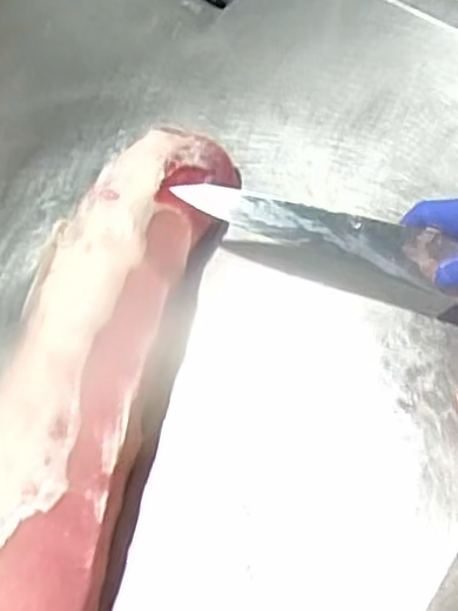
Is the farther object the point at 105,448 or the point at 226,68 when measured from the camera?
the point at 226,68

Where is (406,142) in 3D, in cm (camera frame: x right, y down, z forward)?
(17.0, -15.5, 65.0)

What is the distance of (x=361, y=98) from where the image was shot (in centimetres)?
67.1

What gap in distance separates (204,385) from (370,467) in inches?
6.50

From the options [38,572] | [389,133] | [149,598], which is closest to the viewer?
[38,572]

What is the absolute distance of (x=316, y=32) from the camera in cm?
70.1

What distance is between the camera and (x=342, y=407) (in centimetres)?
57.4

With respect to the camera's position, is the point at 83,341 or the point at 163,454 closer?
the point at 83,341

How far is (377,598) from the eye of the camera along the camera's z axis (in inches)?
20.84

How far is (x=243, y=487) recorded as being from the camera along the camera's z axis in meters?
0.588

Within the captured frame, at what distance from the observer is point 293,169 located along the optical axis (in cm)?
66.0

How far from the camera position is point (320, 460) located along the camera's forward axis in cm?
56.5

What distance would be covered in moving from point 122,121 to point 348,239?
0.287 meters

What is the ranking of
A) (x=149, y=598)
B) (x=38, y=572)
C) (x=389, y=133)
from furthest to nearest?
(x=389, y=133) → (x=149, y=598) → (x=38, y=572)

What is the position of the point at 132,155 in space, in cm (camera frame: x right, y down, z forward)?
(-8.1, -12.9, 61.7)

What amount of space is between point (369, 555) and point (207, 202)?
300mm

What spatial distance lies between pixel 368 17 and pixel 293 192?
20.8cm

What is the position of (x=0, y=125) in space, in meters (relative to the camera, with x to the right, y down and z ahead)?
(-0.222, -0.179, 0.728)

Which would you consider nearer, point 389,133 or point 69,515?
point 69,515

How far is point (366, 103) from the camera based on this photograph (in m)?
0.669

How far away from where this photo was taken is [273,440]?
58.7 cm

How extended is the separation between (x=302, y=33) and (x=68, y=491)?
0.483 m

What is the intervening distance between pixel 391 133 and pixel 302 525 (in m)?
0.365
